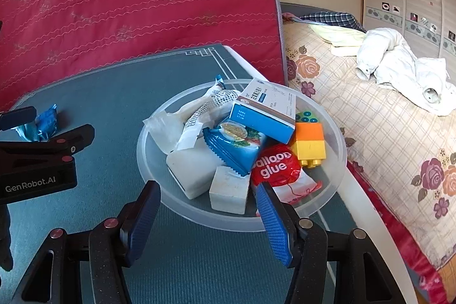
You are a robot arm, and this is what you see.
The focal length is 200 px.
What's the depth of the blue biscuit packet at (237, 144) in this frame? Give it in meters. 0.170m
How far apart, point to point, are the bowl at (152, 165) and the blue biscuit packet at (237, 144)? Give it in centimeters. 8.1cm
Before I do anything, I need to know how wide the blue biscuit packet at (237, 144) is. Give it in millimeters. 54mm
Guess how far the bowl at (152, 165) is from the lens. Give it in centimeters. 18.0cm
